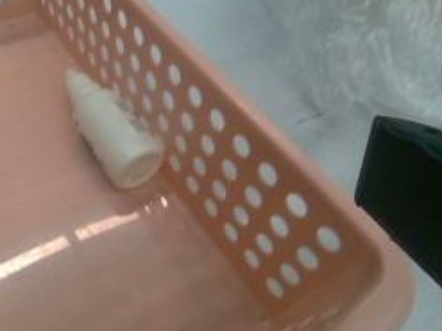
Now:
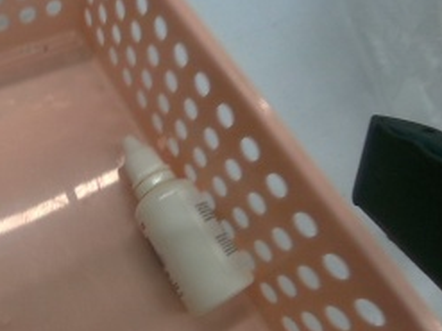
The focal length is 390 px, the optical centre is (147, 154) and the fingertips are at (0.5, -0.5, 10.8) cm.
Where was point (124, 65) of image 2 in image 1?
[78, 35]
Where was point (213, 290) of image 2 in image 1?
[126, 152]
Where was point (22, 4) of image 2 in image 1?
out of view
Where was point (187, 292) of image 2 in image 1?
[106, 159]
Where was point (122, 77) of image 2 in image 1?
[77, 47]
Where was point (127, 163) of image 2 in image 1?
[66, 86]
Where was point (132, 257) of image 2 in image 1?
[74, 157]
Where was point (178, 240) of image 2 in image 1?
[98, 121]
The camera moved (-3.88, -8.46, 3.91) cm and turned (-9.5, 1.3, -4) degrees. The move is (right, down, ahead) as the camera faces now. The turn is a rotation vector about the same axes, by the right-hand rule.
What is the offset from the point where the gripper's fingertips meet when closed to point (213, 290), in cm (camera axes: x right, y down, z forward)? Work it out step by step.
In image 1: (126, 152)
Lens distortion: small
Corrected for the turn = (126, 152) rotated by (9.5, -1.3, 4) degrees = (119, 85)
Disparity in y = 85 - 290 = -205 px
Pixels from centre = 85 - 154 = -69 px
Depth = (focal length · move down - pixels from centre · move ahead) / disparity = (390 · (-8.46) - (-69) · 3.91) / (-205) = (-3299.4 - (-269.79)) / (-205) = -3029.61 / (-205) = 14.8 cm
Right of the camera = (x - centre x) · depth / focal length = (213 - 147) · 14.8 / 390 = 2.5 cm
Down from the camera = (y - centre y) · depth / focal length = (290 - 154) · 14.8 / 390 = 5.2 cm
Offset = (right, down, depth) - fingertips = (2.5, 5.2, 14.8) - (0.5, -0.5, 10.8) = (2.0, 5.7, 4.0) cm
Is that point where the fingertips would close? no
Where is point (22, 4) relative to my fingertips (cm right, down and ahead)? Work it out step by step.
In image 1: out of view, so can't triangulate
Estimated depth ≈ 19.8 cm
Right of the camera = (x - centre x) · depth / focal length = (22 - 147) · 19.8 / 390 = -6.3 cm
Down from the camera = (y - centre y) · depth / focal length = (4 - 154) · 19.8 / 390 = -7.6 cm
Offset = (right, down, depth) - fingertips = (-6.3, -7.6, 19.8) - (0.5, -0.5, 10.8) = (-6.8, -7.1, 9.0) cm
Is that point where the fingertips would close? no
